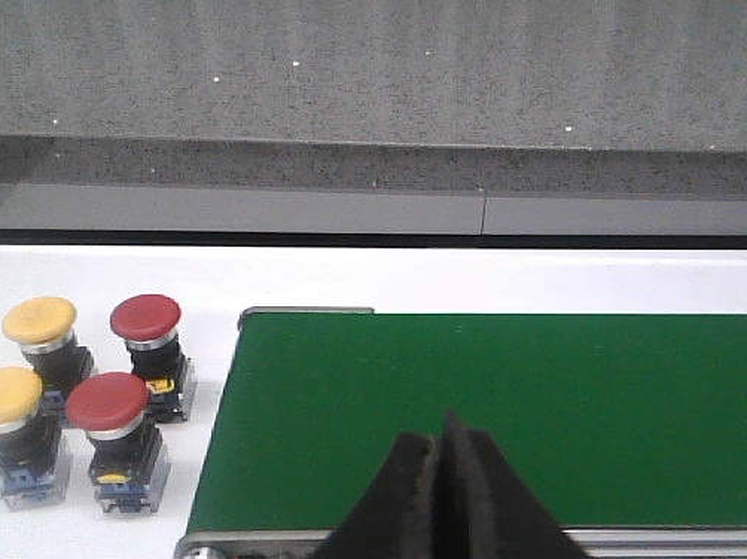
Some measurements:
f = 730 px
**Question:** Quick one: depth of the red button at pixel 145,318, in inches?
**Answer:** 16.3 inches

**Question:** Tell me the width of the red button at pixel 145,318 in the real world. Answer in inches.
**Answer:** 1.5 inches

